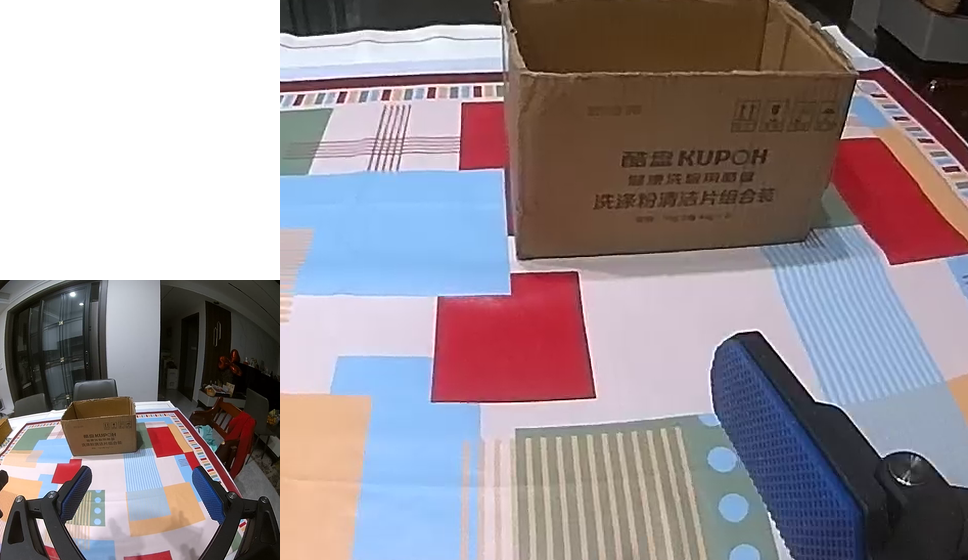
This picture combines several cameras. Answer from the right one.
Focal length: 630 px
Seen from the camera, the cardboard box at (676, 148) lies further off than the table at (360, 486) by about 9 centimeters.
Between the spot at pixel (346, 246) and the spot at pixel (812, 480), the one that lies farther from the camera is the spot at pixel (346, 246).
From where the picture was taken, the spot at pixel (825, 237) is about 50 centimeters away.
The distance between the lens and the spot at pixel (373, 18) is 93 centimeters.
The distance of the cardboard box at (676, 148) from the table at (360, 486) is about 28 centimeters.
The range from the camera to the spot at pixel (329, 525) is 29 centimeters.
Measured from the camera, the spot at pixel (892, 436) is 37 centimeters away.
